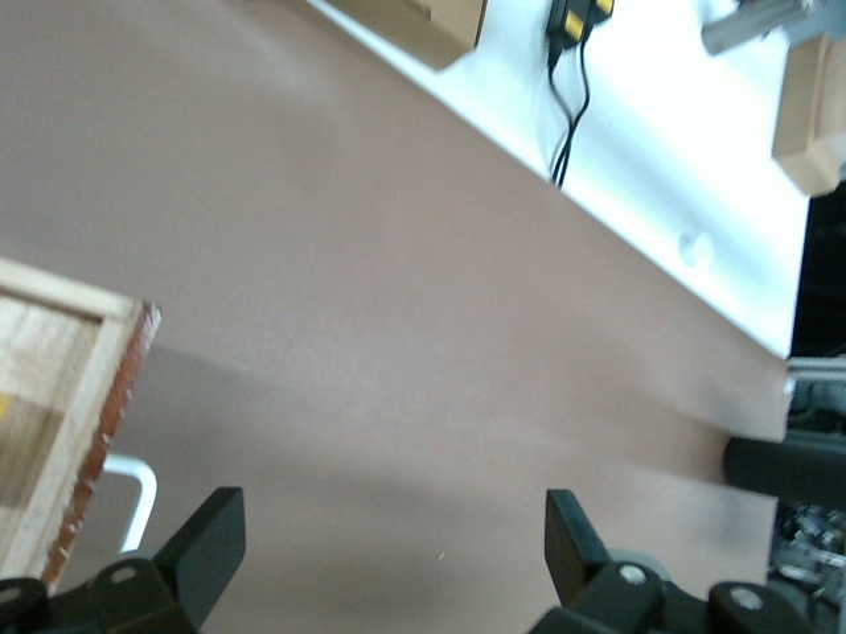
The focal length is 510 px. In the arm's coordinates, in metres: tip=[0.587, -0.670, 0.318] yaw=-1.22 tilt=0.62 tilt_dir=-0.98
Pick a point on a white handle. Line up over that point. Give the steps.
White handle: at (122, 465)
Going straight down, the gripper lands at: (199, 417)
Offset right in the picture ≈ -0.058 m
Offset up in the picture ≈ -0.032 m
Picture right, in the arm's axes = (cos(yaw), sin(yaw)) = (cos(-1.22), sin(-1.22)) = (0.344, -0.939)
Picture up, in the arm's axes = (-sin(yaw), cos(yaw)) = (0.939, 0.344)
Move = offset right × picture right + offset up × picture up = -0.058 × (0.344, -0.939) + (-0.032) × (0.939, 0.344) = (-0.050, 0.043) m
Goal = tip + move = (0.587, -0.670) + (-0.050, 0.043) = (0.537, -0.627) m
Length of the move = √((-0.050)² + 0.043²) = 0.066 m
Already lined up (within 0.02 m)? 0.066 ≥ 0.02, so no
